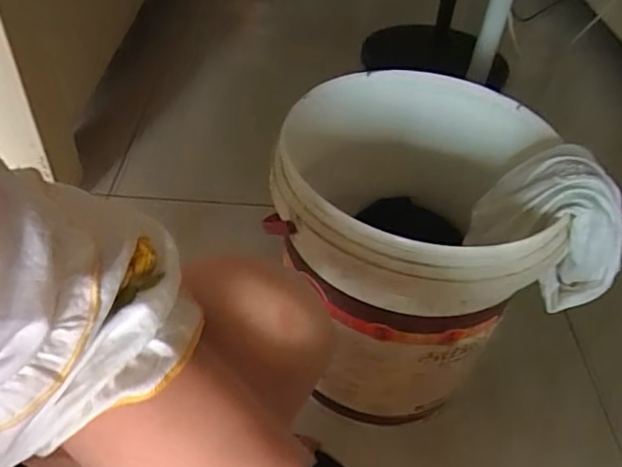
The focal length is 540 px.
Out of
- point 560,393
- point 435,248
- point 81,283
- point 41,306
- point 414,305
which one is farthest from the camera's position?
point 560,393

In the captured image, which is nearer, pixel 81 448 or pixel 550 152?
pixel 81 448

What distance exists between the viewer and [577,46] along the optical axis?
1.326 m

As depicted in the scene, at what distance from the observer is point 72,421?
23.0cm

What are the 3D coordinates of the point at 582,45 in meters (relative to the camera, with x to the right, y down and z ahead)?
(0.660, -0.457, 1.316)

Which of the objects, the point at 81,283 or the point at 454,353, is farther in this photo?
the point at 454,353

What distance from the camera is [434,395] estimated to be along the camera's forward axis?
2.153ft

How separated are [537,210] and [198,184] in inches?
34.48

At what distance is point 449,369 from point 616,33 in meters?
1.062

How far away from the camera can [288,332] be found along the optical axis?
30.8 centimetres

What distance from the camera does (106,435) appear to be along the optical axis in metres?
0.233

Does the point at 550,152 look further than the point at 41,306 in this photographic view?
Yes

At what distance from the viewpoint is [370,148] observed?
71.4 centimetres

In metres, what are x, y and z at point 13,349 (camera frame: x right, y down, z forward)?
(-0.114, 0.044, 0.208)

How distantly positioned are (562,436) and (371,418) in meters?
0.336

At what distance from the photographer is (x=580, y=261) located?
529 mm

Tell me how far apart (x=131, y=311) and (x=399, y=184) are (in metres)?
0.580

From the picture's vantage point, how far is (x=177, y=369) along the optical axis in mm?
243

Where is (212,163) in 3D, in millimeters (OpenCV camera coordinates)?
(-220, -158, 1218)

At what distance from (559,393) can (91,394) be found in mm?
761

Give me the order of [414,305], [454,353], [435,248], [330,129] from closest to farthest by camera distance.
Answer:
[435,248]
[414,305]
[454,353]
[330,129]

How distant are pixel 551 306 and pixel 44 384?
52.4 centimetres

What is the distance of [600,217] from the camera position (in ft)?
1.595
